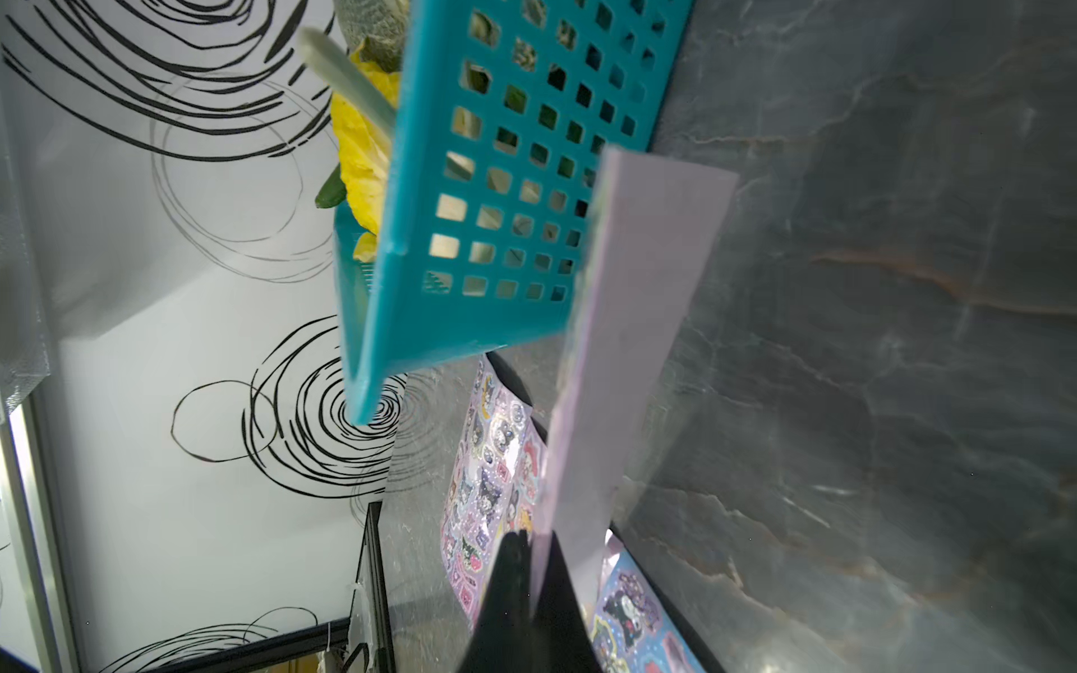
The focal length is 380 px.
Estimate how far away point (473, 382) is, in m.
0.305
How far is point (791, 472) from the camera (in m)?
0.105
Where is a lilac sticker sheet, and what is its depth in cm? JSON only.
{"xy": [499, 452], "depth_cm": 24.9}
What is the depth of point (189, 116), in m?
0.375
